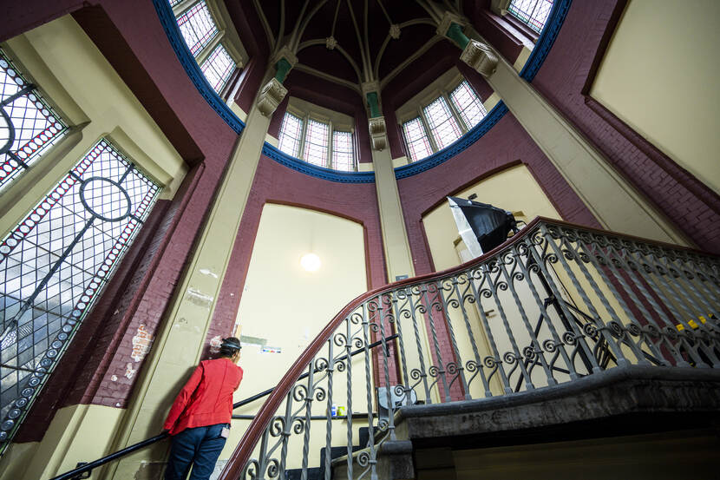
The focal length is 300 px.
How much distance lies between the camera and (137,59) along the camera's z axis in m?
4.31

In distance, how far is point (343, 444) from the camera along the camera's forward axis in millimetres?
4430

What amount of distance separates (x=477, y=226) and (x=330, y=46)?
939 cm

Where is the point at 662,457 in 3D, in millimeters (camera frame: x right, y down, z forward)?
(2442, 1759, 2439)

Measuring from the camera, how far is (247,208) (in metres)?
6.05

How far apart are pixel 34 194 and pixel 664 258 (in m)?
6.72

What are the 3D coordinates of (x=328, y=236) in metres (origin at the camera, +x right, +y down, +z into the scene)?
(-0.71, -0.08, 6.81)

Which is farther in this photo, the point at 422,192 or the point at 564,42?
the point at 422,192

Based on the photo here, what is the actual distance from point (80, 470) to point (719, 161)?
725cm

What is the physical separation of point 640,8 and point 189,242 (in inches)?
284

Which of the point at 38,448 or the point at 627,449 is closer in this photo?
the point at 627,449

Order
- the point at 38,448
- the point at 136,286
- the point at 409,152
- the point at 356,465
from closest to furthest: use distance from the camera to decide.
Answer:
the point at 356,465 < the point at 38,448 < the point at 136,286 < the point at 409,152

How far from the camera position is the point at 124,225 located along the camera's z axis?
4426mm

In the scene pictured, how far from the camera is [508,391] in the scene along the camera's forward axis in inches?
86.8

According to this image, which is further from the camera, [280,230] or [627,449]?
[280,230]

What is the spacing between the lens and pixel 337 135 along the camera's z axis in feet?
31.7

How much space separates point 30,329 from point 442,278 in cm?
439

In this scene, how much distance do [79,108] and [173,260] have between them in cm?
222

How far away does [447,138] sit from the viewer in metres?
8.40

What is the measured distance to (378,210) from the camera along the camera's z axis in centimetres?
750

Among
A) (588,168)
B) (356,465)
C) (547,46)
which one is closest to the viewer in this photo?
(356,465)

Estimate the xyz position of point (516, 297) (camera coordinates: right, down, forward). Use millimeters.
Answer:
(1315, 481, 2535)

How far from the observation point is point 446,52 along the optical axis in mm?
9570
